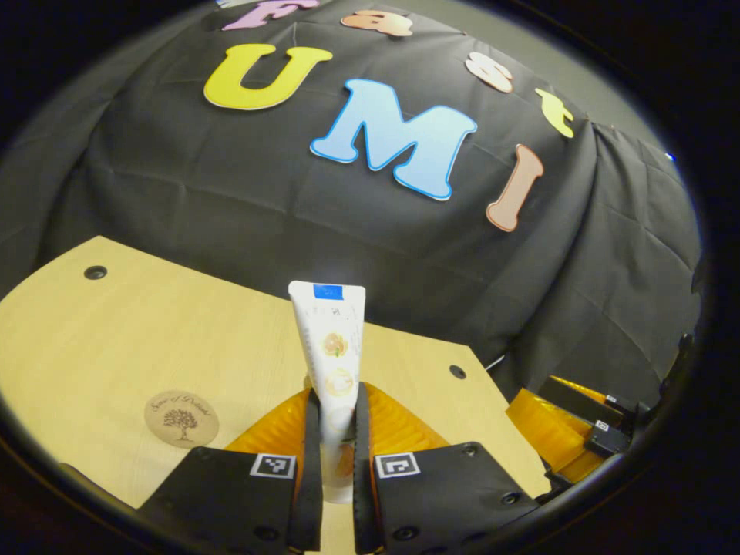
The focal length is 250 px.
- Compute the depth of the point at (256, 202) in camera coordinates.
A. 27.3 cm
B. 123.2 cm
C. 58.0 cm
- C
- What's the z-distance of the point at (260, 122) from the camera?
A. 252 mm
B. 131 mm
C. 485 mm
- C
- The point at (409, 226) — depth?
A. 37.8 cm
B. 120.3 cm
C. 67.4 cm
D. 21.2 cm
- C
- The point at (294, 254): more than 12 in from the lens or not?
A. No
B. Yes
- B
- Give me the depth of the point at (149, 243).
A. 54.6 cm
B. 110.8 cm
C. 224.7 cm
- A
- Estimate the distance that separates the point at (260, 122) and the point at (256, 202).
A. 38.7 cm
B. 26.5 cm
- B
